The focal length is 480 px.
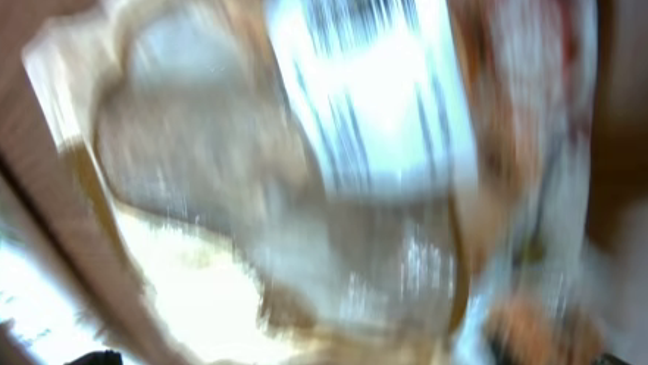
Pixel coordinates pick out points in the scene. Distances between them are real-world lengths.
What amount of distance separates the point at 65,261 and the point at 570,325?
11.22 inches

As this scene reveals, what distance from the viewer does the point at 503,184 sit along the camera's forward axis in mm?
124

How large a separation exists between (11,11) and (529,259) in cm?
23.1

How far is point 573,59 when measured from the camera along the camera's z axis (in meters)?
0.104

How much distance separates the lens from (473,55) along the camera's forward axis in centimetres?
11.4

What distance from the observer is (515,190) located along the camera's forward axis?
0.403ft

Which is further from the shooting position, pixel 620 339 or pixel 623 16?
pixel 620 339

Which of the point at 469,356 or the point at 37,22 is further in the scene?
the point at 37,22

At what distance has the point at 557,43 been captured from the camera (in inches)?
4.09

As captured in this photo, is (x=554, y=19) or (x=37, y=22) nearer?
(x=554, y=19)

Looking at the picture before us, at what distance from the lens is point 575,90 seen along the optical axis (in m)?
0.106

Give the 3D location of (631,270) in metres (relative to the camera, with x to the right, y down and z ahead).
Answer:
(0.078, 0.022, 0.115)

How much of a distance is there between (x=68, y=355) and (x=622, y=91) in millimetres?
319

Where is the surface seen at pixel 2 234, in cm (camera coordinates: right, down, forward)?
(-17.4, 2.8, 26.5)

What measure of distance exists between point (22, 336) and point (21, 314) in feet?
0.059

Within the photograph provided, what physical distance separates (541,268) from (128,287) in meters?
0.223

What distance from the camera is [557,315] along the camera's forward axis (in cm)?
13.1

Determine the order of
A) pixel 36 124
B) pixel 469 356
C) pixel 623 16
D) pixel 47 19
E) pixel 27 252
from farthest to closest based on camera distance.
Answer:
pixel 27 252 → pixel 36 124 → pixel 47 19 → pixel 469 356 → pixel 623 16

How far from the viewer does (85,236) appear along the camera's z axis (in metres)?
0.270

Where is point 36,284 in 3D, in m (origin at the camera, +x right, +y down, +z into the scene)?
(-0.163, 0.058, 0.275)

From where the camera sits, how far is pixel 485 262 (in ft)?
0.448

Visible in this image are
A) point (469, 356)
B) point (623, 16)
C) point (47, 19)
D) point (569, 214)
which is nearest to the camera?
point (623, 16)

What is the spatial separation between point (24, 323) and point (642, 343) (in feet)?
1.004
